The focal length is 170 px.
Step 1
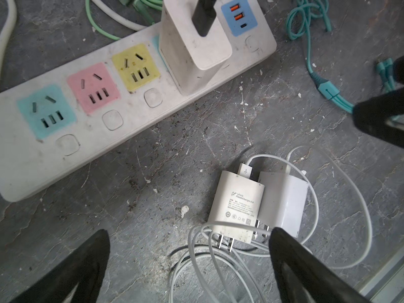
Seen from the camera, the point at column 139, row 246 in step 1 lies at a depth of 17.8 cm.
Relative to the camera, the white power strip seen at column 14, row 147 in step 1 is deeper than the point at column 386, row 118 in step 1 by 3.4 cm.
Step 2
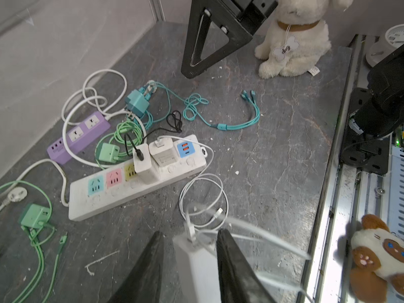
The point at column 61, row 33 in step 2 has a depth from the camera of 45.3 cm.
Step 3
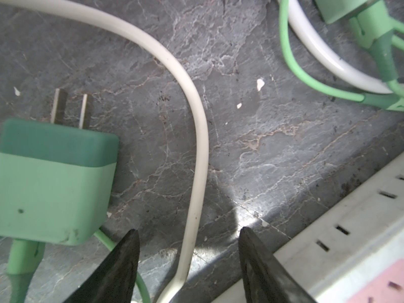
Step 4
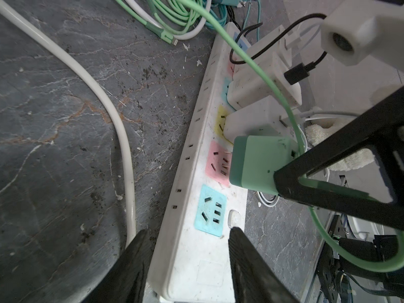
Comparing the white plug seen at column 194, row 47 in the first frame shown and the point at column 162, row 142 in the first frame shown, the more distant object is the point at column 162, row 142 in the first frame shown.
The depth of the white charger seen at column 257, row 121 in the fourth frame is 15.1 cm.
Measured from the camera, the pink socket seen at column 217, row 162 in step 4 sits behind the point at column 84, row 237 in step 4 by 5.5 cm.
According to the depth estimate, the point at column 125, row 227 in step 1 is 17.5 cm from the camera.
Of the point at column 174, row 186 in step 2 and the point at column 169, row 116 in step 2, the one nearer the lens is the point at column 174, row 186 in step 2.
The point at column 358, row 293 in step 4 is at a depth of 44.1 cm.
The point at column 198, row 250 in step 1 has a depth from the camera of 19.3 cm.
